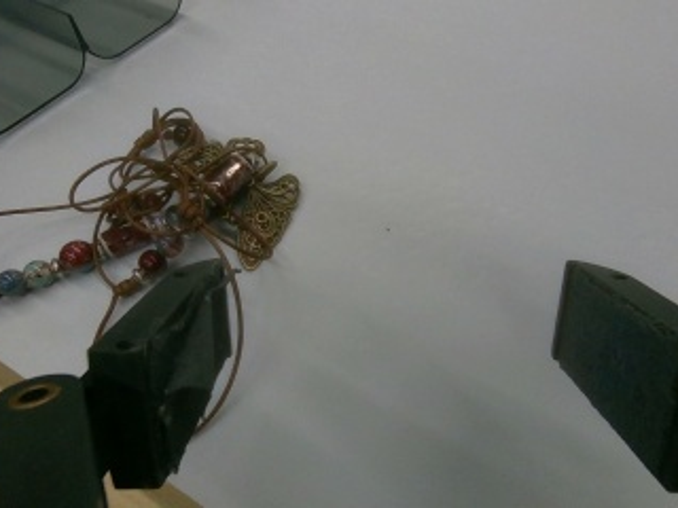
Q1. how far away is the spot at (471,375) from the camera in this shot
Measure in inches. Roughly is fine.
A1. roughly 5 inches

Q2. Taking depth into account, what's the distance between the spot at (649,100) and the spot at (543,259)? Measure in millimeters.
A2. roughly 104 millimeters

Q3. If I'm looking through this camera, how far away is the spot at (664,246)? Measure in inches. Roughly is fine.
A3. roughly 6 inches

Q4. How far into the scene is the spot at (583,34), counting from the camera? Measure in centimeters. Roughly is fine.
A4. roughly 22 centimeters

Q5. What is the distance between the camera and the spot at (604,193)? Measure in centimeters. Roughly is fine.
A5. roughly 16 centimeters

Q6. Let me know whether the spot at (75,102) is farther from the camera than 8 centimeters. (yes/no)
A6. yes

